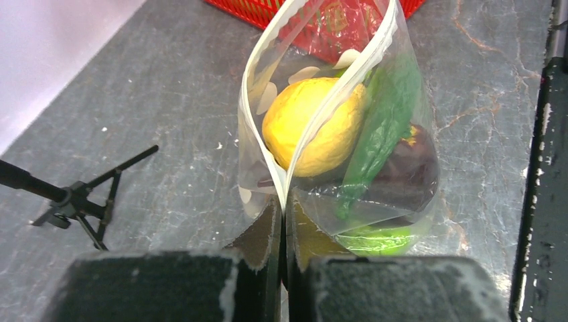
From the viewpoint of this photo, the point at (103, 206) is 36 centimeters away.
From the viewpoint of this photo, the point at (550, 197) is 29 centimeters away.
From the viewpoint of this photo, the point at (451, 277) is 3 centimeters away.
